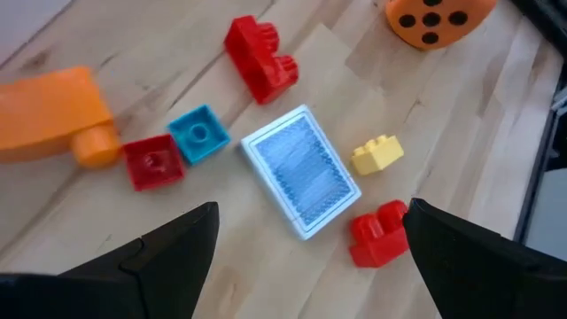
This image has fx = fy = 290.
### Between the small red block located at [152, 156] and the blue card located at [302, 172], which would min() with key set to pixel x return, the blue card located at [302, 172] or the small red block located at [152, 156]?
the small red block

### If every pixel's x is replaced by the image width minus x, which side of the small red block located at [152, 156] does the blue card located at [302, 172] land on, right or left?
left

